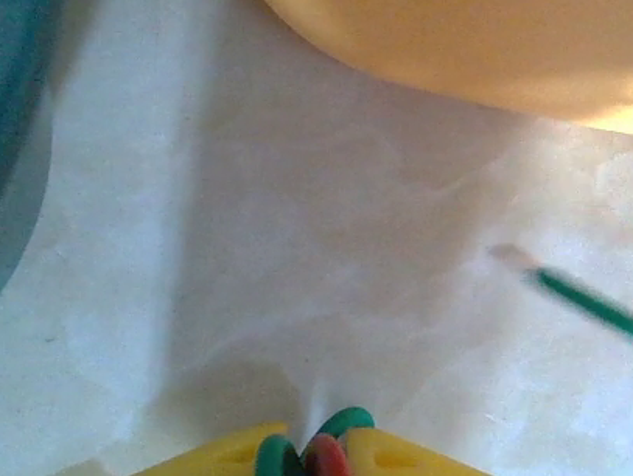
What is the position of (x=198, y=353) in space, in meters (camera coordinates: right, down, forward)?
(-0.019, 0.018, 0.096)

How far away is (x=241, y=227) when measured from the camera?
0.101 m

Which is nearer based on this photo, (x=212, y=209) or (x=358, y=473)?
(x=358, y=473)

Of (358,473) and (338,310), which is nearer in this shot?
(358,473)

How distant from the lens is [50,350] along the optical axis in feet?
0.299

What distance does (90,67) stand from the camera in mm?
98

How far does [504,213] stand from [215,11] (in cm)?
6.3

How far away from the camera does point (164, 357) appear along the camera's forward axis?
0.095 meters

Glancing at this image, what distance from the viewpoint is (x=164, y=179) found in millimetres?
99

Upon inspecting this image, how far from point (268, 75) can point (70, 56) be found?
0.106ft

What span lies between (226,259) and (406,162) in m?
0.036

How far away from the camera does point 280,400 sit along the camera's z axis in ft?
0.322

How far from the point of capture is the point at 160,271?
0.097m

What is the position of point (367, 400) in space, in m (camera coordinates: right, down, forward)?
(0.008, 0.027, 0.102)

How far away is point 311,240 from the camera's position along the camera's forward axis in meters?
0.103

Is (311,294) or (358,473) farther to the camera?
(311,294)

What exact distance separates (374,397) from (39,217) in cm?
6.1

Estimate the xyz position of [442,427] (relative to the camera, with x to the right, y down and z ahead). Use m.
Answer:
(0.021, 0.032, 0.104)

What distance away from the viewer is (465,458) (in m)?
0.104

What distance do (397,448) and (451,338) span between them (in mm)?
29

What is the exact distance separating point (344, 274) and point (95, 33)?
0.187ft
